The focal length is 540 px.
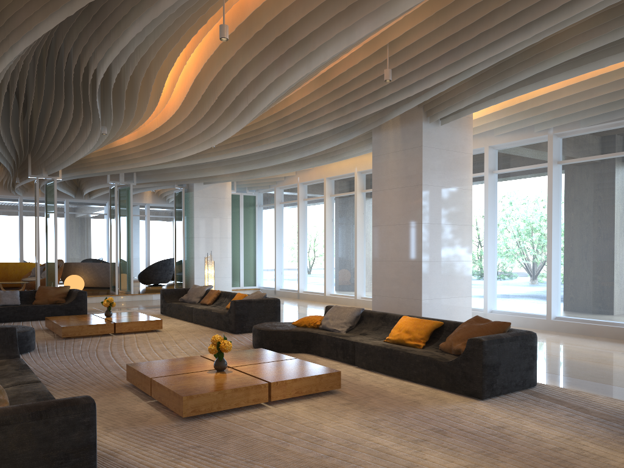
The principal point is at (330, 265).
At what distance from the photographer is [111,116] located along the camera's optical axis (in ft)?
30.1

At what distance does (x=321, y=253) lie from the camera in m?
15.7

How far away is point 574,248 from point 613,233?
0.73m

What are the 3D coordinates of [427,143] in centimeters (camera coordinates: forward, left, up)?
(882, -158, 199)

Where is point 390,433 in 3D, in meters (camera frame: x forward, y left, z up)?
(4.10, -0.46, -1.28)

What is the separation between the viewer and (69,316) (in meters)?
9.89

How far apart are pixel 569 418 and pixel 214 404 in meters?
2.94

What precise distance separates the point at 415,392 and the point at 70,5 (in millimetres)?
4769

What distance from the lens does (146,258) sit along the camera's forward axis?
2322 cm

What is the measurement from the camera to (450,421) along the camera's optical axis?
4.39 metres

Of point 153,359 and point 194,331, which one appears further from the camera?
point 194,331

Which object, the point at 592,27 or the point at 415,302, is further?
the point at 415,302

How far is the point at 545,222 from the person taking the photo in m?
9.94

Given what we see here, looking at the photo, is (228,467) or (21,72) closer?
(228,467)

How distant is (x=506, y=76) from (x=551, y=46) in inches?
33.0

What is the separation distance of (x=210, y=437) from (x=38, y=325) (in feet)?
25.5

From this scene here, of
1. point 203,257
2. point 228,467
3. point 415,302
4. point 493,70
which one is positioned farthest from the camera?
point 203,257

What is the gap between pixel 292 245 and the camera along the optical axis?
16993 mm

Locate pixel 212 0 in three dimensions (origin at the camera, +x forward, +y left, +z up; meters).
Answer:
(5.33, 1.16, 2.61)

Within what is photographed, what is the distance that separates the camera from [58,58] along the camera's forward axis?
997 cm

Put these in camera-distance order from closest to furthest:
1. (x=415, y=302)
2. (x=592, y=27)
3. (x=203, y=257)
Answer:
1. (x=592, y=27)
2. (x=415, y=302)
3. (x=203, y=257)

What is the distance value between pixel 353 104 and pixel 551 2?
3836 mm

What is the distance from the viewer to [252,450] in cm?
375
